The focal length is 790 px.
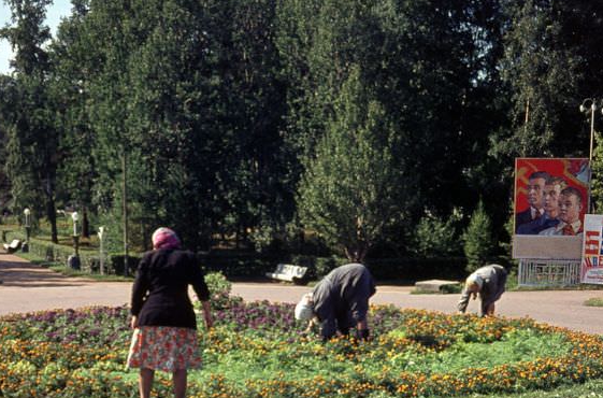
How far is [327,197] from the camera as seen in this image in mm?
30020

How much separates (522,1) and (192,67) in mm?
14133

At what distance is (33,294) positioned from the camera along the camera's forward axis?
68.2ft

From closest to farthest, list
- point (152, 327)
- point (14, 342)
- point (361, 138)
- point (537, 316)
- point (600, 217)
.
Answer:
1. point (152, 327)
2. point (14, 342)
3. point (537, 316)
4. point (600, 217)
5. point (361, 138)

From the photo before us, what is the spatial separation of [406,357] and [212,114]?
24.7 metres

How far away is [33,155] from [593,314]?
41452 millimetres

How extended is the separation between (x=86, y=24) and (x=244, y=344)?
3261 cm

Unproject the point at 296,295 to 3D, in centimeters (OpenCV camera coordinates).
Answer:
(-15, 265, 2176)

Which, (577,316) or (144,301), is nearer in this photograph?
(144,301)

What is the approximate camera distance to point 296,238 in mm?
34028

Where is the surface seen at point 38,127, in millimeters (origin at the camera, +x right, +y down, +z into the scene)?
(-16656, -4519, 49879)

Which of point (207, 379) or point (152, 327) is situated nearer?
point (152, 327)

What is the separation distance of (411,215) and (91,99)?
1664 cm

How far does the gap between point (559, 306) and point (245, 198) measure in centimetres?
1803

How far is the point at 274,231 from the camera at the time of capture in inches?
1332

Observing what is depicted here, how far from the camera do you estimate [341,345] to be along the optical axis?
10432 mm

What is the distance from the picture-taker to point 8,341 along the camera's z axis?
1066cm

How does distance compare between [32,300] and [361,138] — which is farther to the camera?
[361,138]

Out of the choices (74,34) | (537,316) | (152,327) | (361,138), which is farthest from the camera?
(74,34)

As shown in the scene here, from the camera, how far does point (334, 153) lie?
3098cm

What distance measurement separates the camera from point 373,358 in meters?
10.1

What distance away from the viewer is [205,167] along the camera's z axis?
33984mm

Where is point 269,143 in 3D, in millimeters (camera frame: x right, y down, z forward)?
(-1467, -2503, 36014)
